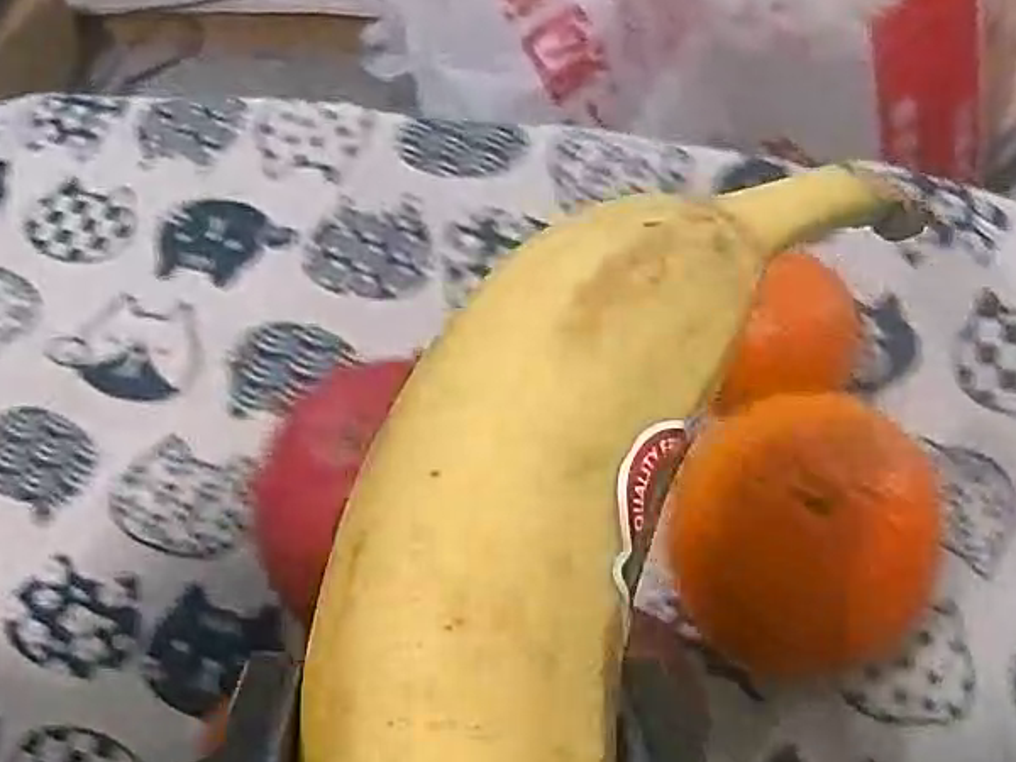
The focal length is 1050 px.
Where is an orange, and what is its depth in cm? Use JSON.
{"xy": [800, 520], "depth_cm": 20.9}
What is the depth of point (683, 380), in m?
0.121
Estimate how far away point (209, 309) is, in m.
0.318
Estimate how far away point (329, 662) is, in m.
0.102
